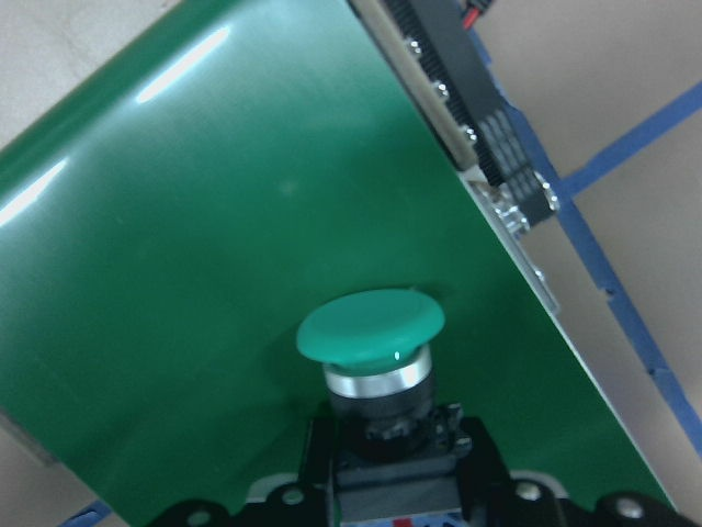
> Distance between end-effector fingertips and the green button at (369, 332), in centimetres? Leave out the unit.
5.0
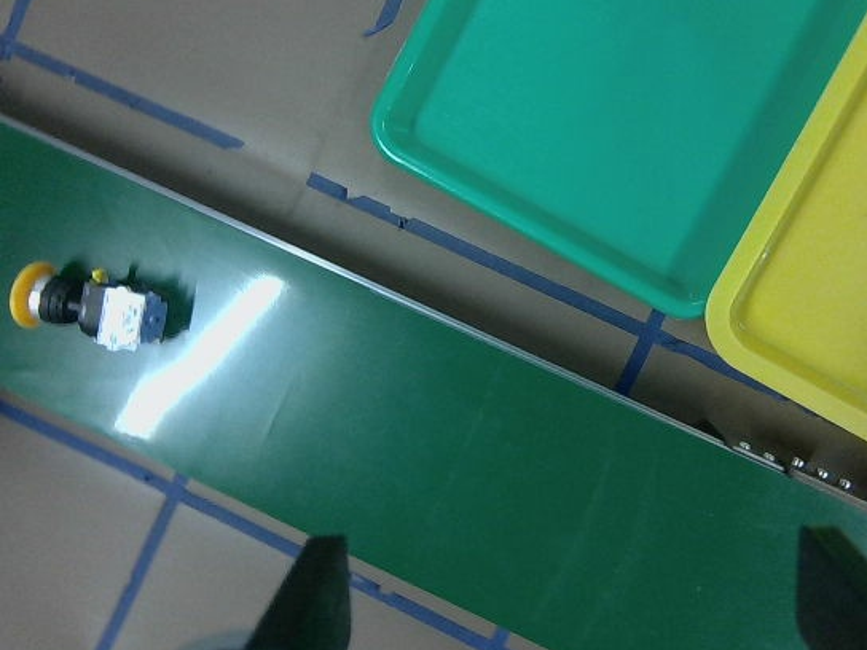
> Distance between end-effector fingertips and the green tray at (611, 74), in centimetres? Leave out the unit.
37.3
